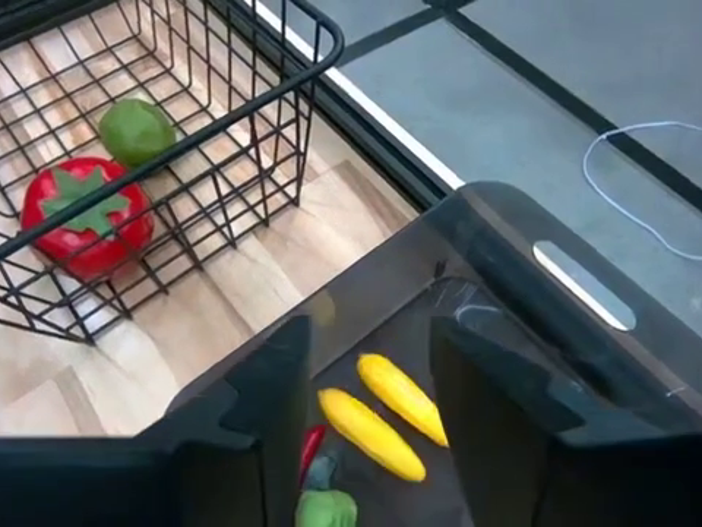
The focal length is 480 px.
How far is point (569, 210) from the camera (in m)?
1.320
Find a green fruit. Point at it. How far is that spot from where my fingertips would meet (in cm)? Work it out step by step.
Where the fingertips would meet: at (384, 342), depth ≈ 10.9 cm
Green fruit: at (135, 131), depth ≈ 30.6 cm
Ahead = object depth - fingertip depth = 30.6 - 10.9 = 19.7 cm
Right of the fingertips ≈ -14.0 cm
Down from the fingertips ≈ -10.2 cm
Total distance = sqrt(ahead^2 + right^2 + down^2) = sqrt(19.7^2 + (-14.0)^2 + (-10.2)^2) = 26.2 cm
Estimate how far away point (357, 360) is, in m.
0.270
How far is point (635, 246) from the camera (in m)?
1.265
